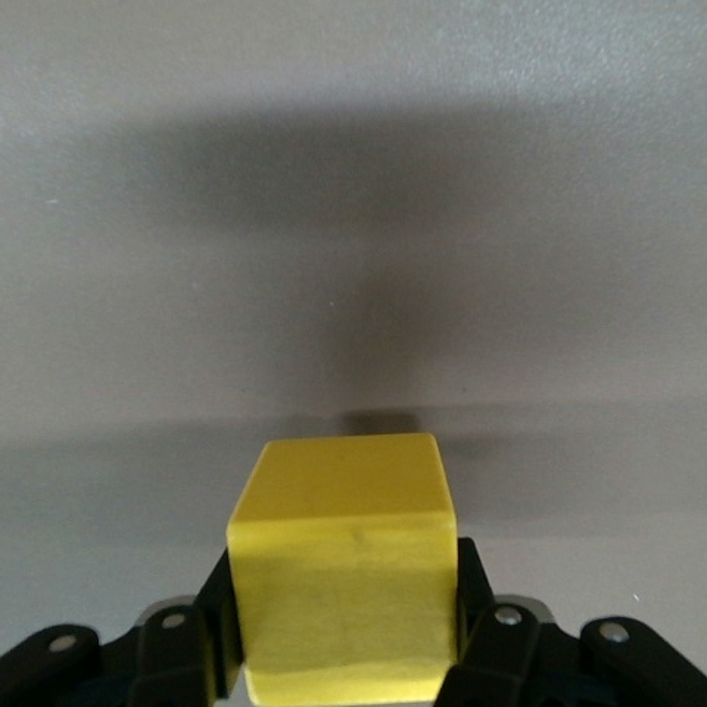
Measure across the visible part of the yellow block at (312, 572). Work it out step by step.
Actual size ≈ 4.9 cm
Endpoints: (233, 576), (455, 565)
Size in the image = √((455 - 233)² + (576 - 565)²) = 222 px
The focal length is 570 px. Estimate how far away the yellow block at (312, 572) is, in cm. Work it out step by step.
Distance = focal length · actual size / size in the image = 570 · 4.9 / 222 = 12.6 cm
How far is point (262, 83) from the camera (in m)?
0.153
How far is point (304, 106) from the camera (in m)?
0.154
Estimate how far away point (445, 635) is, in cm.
12.9
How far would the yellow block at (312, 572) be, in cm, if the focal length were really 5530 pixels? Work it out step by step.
Distance = focal length · actual size / size in the image = 5530 · 4.9 / 222 = 122.1 cm
